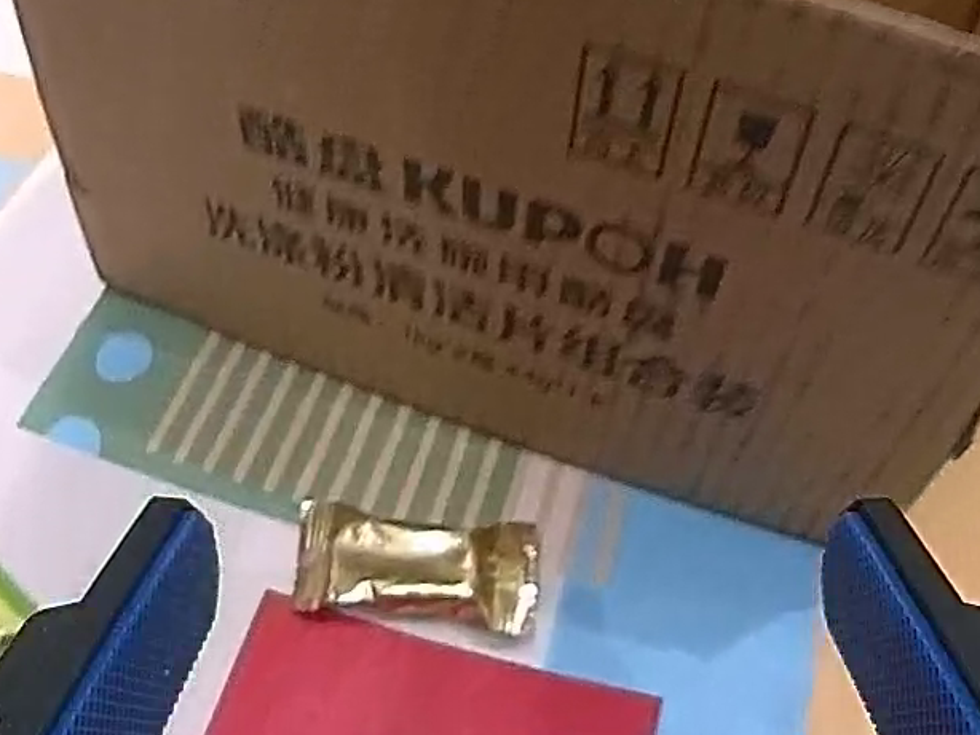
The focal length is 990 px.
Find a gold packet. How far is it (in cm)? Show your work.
Position in the image: (350, 562)
Opposite edges: (298, 554), (537, 582)
Apparent size = sqrt((537 - 298)^2 + (582 - 554)^2) = 241 px
Real size ≈ 5.7 cm
Distance from the camera = focal length * real size / apparent size = 990 * 5.7 / 241 = 23.4 cm
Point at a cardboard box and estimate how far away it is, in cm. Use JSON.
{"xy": [669, 101], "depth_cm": 15.6}
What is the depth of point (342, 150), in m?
0.19
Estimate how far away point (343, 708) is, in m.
0.20
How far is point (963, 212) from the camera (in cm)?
14.9
